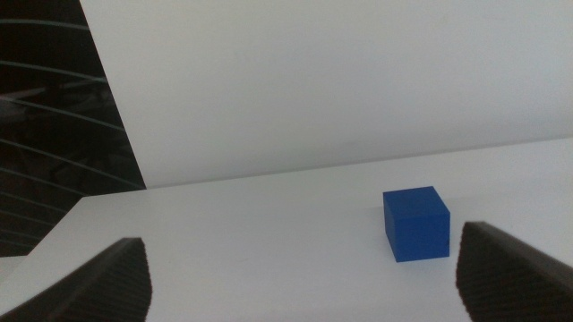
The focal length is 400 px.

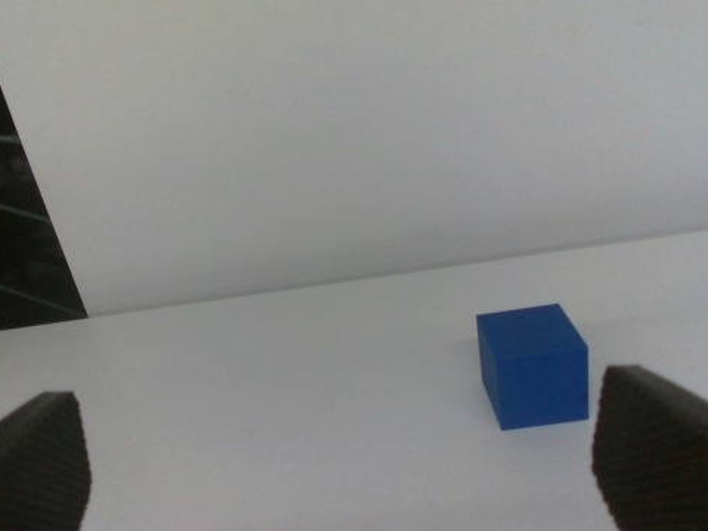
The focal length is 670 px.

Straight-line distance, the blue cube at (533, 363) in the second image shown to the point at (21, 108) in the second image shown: 46.9 centimeters.
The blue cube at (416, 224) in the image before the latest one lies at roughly 37.1 centimeters from the camera.
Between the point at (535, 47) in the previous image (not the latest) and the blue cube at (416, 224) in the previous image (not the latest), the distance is 36.8 centimeters.
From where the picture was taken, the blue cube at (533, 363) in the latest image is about 37.7 centimeters away.
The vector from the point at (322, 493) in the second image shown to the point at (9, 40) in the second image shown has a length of 44.5 centimeters.
